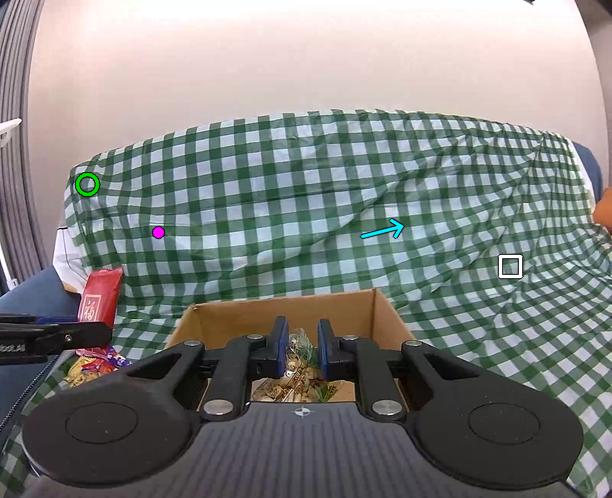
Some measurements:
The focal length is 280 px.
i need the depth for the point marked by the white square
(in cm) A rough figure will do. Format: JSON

{"answer_cm": 62}

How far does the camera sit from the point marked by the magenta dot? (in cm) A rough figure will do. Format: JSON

{"answer_cm": 58}

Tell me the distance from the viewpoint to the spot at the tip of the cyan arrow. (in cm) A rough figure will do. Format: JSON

{"answer_cm": 64}

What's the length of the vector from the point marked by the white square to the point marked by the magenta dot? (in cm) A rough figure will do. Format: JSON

{"answer_cm": 88}

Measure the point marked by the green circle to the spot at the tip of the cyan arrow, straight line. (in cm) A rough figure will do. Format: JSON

{"answer_cm": 79}

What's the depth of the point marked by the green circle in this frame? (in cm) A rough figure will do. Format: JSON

{"answer_cm": 55}

